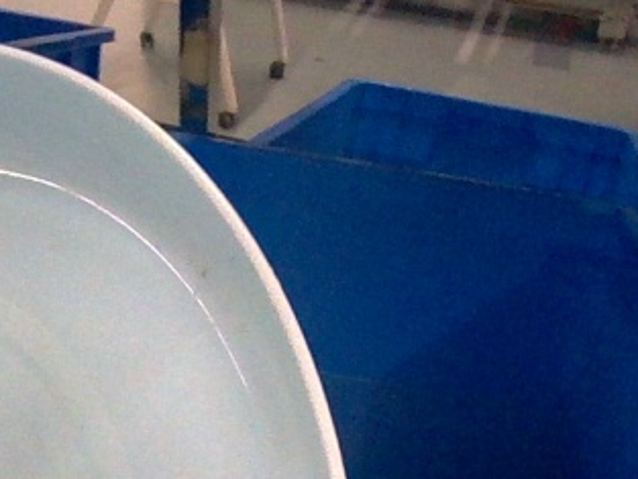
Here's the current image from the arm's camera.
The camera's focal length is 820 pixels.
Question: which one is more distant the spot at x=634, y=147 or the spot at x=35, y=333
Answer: the spot at x=634, y=147

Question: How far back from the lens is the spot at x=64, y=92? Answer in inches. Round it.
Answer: 5 inches

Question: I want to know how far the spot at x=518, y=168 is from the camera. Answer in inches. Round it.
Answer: 38 inches

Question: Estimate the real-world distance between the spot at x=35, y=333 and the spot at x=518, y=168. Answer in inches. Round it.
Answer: 35 inches

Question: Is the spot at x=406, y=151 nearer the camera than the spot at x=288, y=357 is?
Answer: no

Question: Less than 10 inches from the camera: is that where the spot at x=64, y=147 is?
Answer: yes

